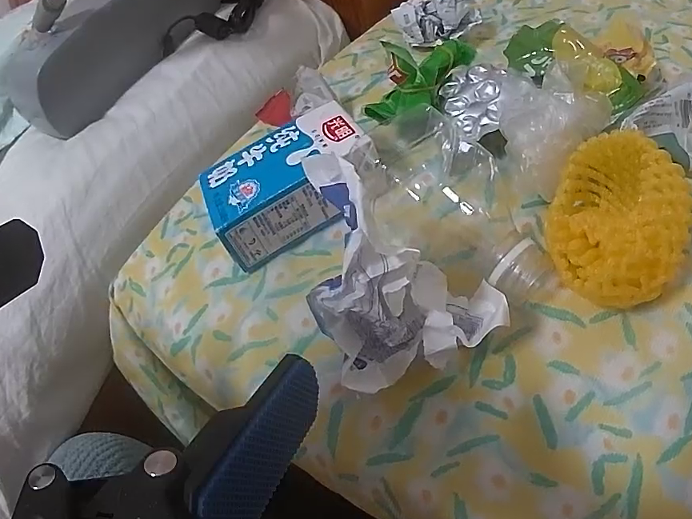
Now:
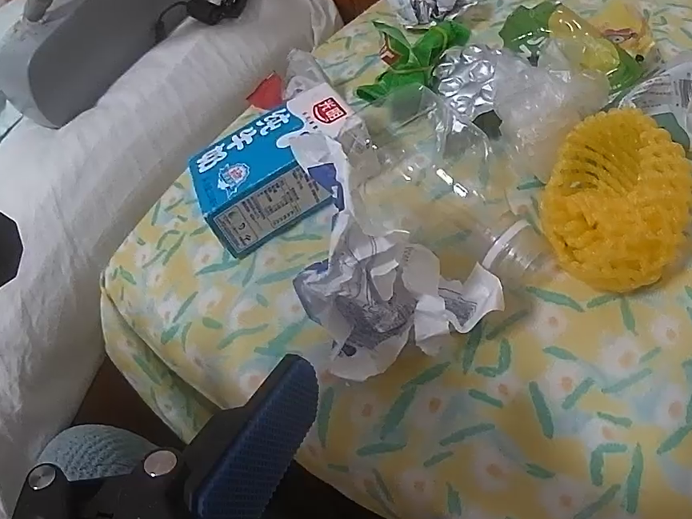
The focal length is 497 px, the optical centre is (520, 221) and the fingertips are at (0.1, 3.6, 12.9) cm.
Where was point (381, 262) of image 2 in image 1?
[392, 279]
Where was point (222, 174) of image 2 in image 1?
[232, 190]
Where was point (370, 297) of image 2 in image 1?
[381, 313]
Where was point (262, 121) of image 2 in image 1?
[272, 138]
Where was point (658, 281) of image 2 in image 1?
[657, 297]
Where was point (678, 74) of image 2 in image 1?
[679, 95]
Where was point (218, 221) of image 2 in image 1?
[229, 237]
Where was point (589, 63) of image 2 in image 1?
[591, 84]
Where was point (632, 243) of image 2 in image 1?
[633, 261]
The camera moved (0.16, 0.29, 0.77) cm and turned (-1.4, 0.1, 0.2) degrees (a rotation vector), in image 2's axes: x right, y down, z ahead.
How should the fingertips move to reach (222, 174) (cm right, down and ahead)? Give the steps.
In image 1: (232, 190)
Lens distortion: too large to triangulate
Estimated depth: about 23.9 cm
Right of the camera: about -16.6 cm
Down from the camera: about -2.6 cm
Offset = (right, down, depth) - fingertips = (-16.6, -2.6, 23.9) - (0.1, 3.6, 12.9) = (-16.7, -6.2, 11.0) cm
Is that point where the fingertips would close? no
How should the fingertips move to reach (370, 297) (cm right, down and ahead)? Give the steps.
In image 1: (381, 313)
Lens distortion: small
Corrected for the turn = (381, 313) rotated by (1.4, -0.1, -0.2) degrees = (381, 301)
Parallax in x = 381 - 370 = 11 px
Pixels from centre = 381 - 520 = -139 px
Depth = (focal length * move right - pixels from centre * move ahead) / parallax = (497 * 0.16 - (-139) * 0.77) / 11 = (79.52 - (-107.03)) / 11 = 186.55 / 11 = 17.0 cm
Right of the camera: about -5.3 cm
Down from the camera: about 2.7 cm
Offset = (right, down, depth) - fingertips = (-5.3, 2.7, 17.0) - (0.1, 3.6, 12.9) = (-5.4, -0.9, 4.1) cm
Is that point where the fingertips would close? no
